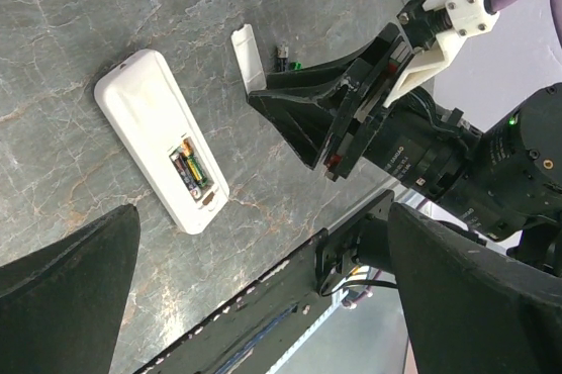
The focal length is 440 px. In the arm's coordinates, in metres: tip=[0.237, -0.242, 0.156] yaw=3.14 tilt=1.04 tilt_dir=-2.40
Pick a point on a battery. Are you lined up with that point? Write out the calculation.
Battery: pixel (179, 161)
Spot straight below the gripper: (53, 149)
Gap right in the picture ≈ 0.072 m
Gap up in the picture ≈ -0.020 m
Picture right, in the arm's axes = (cos(yaw), sin(yaw)) = (cos(3.14), sin(3.14)) = (-1.000, 0.002)
Picture up, in the arm's axes = (-sin(yaw), cos(yaw)) = (-0.002, -1.000)
Move = gap right × picture right + gap up × picture up = 0.072 × (-1.000, 0.002) + (-0.020) × (-0.002, -1.000) = (-0.072, 0.020) m
Target = tip + move = (0.237, -0.242) + (-0.072, 0.020) = (0.165, -0.222) m
Length of the move = √((-0.072)² + 0.020²) = 0.075 m
Lined up (within 0.02 m)? 0.075 ≥ 0.02, so no
